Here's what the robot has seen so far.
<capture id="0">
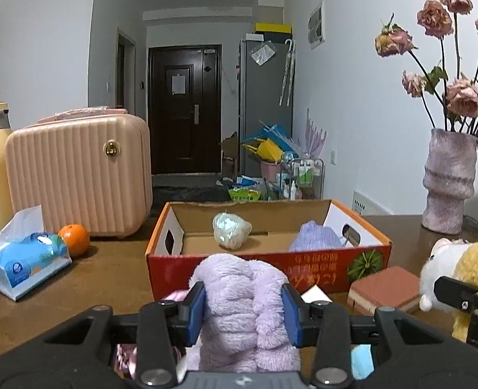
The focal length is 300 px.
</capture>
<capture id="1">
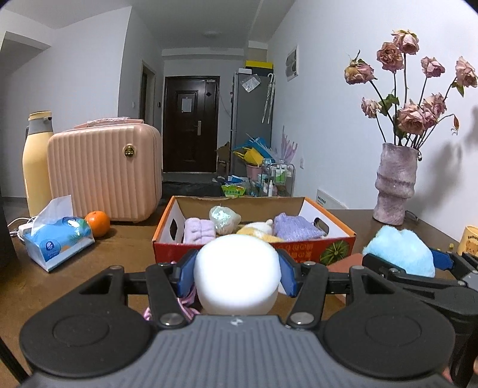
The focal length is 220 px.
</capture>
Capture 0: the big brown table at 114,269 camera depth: 0.45 m.
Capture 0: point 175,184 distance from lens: 4.41 m.
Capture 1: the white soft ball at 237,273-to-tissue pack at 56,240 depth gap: 0.18 m.
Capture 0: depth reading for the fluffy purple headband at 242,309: 0.13 m.
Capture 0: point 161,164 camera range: 4.87 m.
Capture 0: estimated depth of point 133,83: 3.81 m.
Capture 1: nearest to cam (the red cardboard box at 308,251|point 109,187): The red cardboard box at 308,251.
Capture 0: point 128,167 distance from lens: 0.51 m.
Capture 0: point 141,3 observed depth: 3.61 m.
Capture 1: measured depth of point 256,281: 0.11 m.
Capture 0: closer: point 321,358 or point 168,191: Point 321,358.
